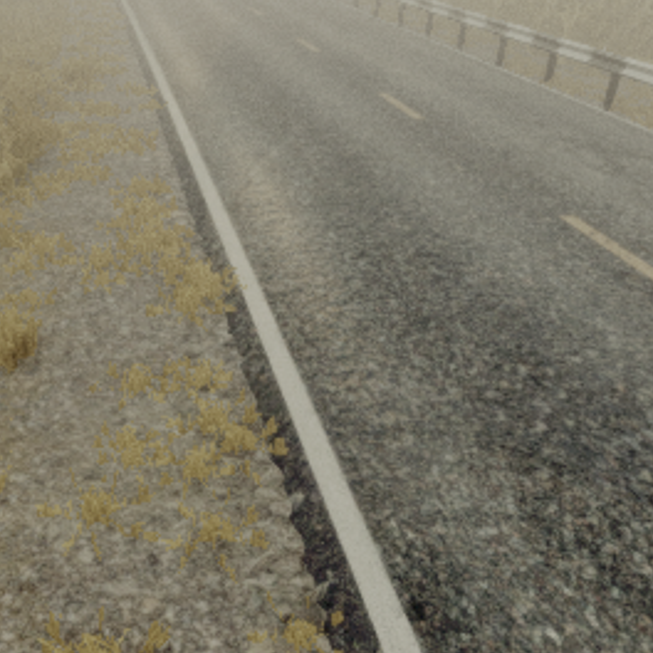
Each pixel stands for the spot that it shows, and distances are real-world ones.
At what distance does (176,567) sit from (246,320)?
2.66 metres

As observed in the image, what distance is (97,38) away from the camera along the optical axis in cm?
1824

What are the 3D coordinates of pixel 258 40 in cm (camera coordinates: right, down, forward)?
(-168, -665, 1816)

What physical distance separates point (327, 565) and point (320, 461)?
79 cm

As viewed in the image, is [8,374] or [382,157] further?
[382,157]

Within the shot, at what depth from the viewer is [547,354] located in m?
6.27

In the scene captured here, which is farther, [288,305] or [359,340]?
[288,305]

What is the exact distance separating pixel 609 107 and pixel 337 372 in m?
11.1

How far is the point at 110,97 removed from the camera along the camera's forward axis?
13.5 m

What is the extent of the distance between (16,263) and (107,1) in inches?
810

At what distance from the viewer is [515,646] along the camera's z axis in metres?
3.90

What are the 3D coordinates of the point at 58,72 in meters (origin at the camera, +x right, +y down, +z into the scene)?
(-4.95, -4.67, 13.73)

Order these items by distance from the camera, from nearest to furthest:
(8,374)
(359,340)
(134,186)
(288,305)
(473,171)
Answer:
(8,374), (359,340), (288,305), (134,186), (473,171)

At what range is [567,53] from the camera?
1555 centimetres

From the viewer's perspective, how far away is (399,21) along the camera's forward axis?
76.3ft

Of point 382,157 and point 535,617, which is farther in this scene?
point 382,157

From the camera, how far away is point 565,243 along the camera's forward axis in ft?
27.2

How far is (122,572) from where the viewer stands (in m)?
4.14

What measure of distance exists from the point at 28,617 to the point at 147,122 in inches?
381

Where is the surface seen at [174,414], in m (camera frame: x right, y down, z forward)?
(-1.09, 0.61, 5.44)

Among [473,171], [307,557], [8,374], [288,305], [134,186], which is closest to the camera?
[307,557]

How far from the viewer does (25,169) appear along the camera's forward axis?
369 inches

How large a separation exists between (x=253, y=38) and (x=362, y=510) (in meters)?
16.0
